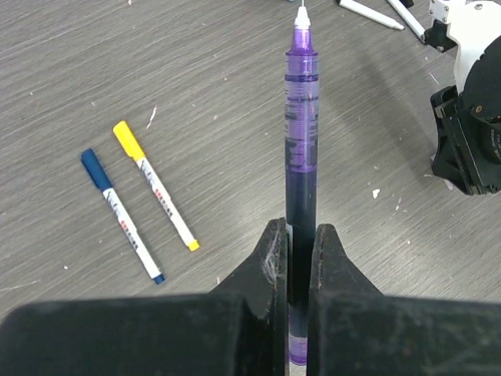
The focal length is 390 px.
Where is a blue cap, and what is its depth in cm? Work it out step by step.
Position in the image: (91, 162)
Endpoints: (85, 151), (105, 190)
Size in pixels = sqrt((105 - 85)^2 + (190 - 151)^2) = 44 px
True size ≈ 4.1 cm
Depth = focal length * true size / size in pixels = 390 * 4.1 / 44 = 36.3 cm
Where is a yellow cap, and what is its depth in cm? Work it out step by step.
Position in the image: (122, 130)
Endpoints: (117, 123), (138, 158)
Size in pixels = sqrt((138 - 117)^2 + (158 - 123)^2) = 41 px
True size ≈ 3.9 cm
Depth = focal length * true size / size in pixels = 390 * 3.9 / 41 = 37.1 cm
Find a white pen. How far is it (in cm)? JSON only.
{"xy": [345, 2], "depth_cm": 43.3}
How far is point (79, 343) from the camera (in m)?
0.032
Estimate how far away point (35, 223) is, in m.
0.354
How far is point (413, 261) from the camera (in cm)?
41.7
